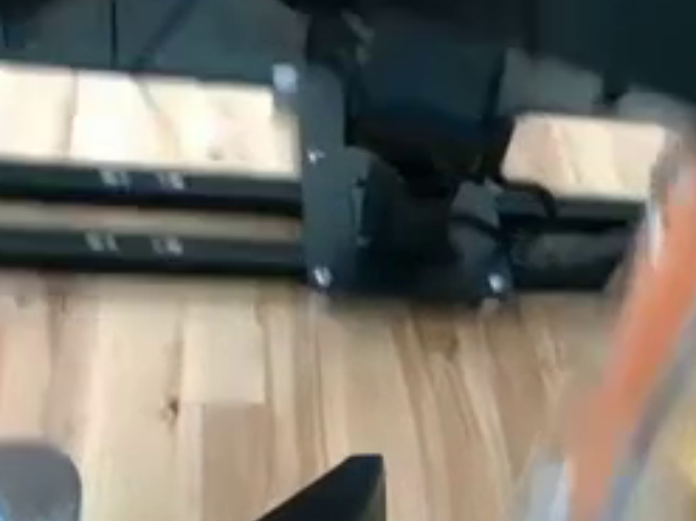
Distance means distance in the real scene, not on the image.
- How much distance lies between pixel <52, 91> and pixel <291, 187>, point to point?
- 0.183 m
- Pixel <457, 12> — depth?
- 0.091 m
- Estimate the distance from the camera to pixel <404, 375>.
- 0.535 m
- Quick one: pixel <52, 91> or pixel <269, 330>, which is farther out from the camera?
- Pixel <52, 91>
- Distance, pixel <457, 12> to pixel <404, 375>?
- 0.454 m
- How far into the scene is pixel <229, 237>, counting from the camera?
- 0.578 m
